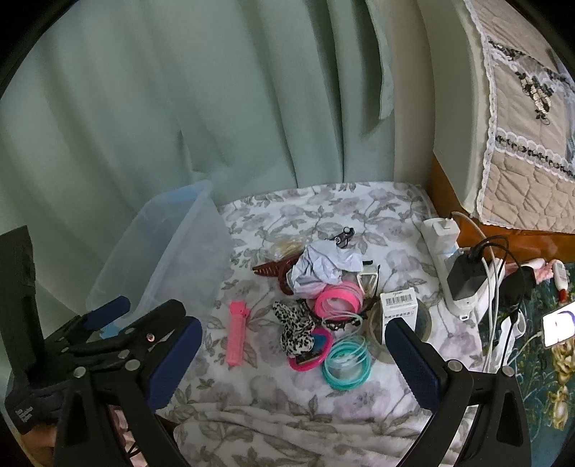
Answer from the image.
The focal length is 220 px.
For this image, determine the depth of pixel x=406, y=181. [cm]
Around 48.1 cm.
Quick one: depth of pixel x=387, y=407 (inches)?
That's 8.4 in.
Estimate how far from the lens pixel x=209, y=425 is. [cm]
Roughly 21.3 cm from the viewpoint.
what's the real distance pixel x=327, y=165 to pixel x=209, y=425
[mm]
542 mm or so.
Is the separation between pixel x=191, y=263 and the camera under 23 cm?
No.
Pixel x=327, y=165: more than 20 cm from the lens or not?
Yes.
